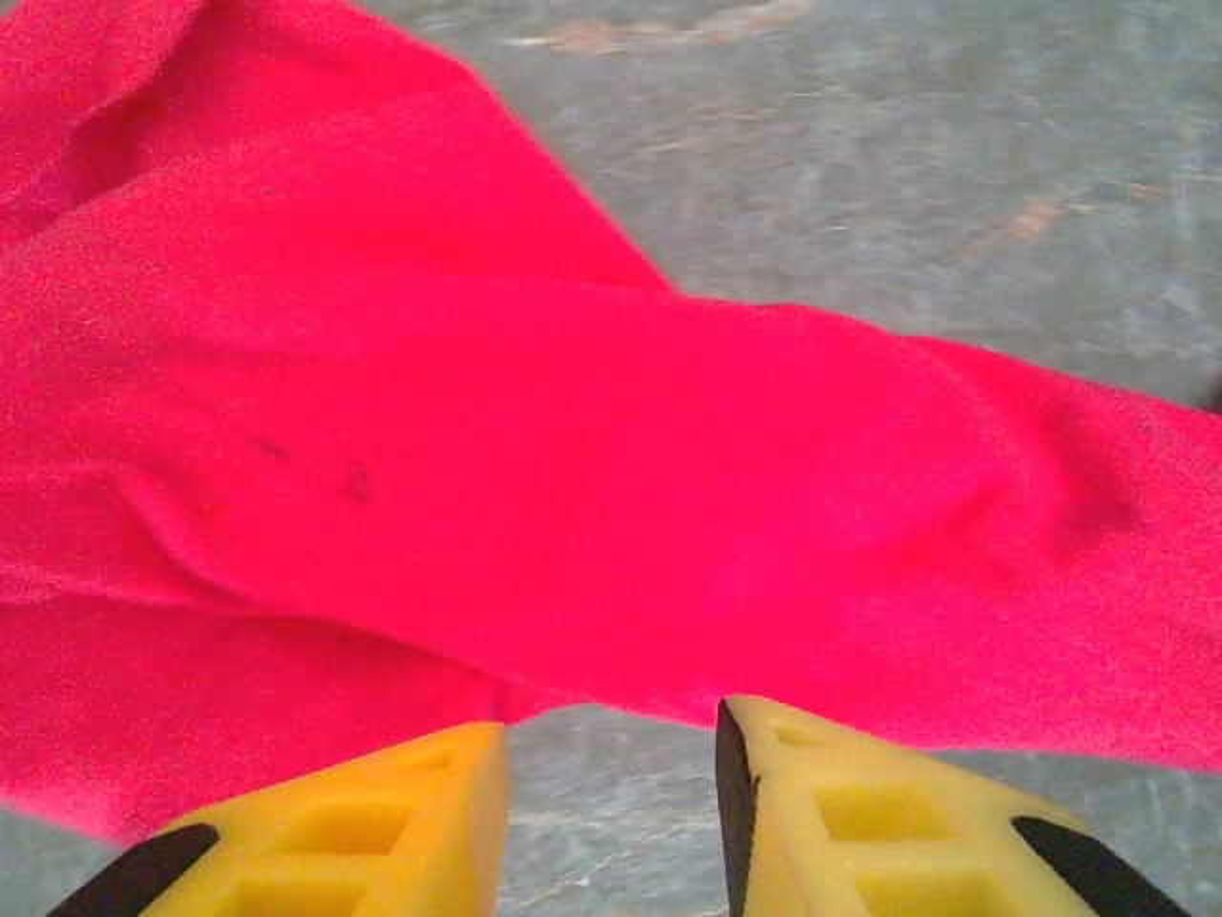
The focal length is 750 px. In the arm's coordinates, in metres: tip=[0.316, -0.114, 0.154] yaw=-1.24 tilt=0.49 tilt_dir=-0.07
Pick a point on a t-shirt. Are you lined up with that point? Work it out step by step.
T-shirt: pixel (571, 478)
Where the gripper would land: (533, 591)
Error right in the picture ≈ 0.011 m
Error up in the picture ≈ 0.030 m
Picture right, in the arm's axes = (cos(yaw), sin(yaw)) = (cos(-1.24), sin(-1.24)) = (0.325, -0.946)
Picture up, in the arm's axes = (-sin(yaw), cos(yaw)) = (0.946, 0.325)
Move = error right × picture right + error up × picture up = 0.011 × (0.325, -0.946) + 0.030 × (0.946, 0.325) = (0.032, -0.001) m
New position = tip + move = (0.316, -0.114) + (0.032, -0.001) = (0.348, -0.115) m
Length of the move = √(0.032² + (-0.001)²) = 0.032 m
Lined up (within 0.02 m)? 0.032 ≥ 0.02, so no
